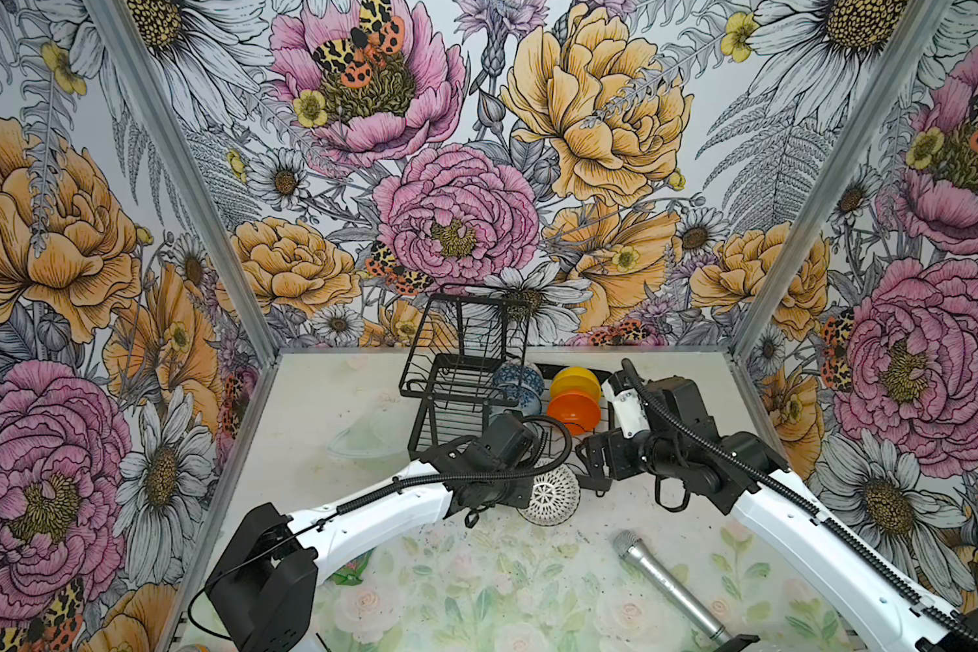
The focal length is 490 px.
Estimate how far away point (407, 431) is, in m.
0.998
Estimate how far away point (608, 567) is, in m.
0.894
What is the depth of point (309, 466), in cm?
102.1
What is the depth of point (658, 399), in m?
0.585
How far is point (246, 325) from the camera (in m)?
1.171
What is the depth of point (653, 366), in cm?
122.8
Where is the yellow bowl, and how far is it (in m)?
(571, 377), 1.051 m
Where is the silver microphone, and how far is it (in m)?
(630, 546), 0.872 m
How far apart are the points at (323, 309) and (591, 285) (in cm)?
63.4
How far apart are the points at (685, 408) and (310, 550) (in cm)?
42.8
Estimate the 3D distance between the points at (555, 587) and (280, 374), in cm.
80.9
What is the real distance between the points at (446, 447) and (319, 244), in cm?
64.7
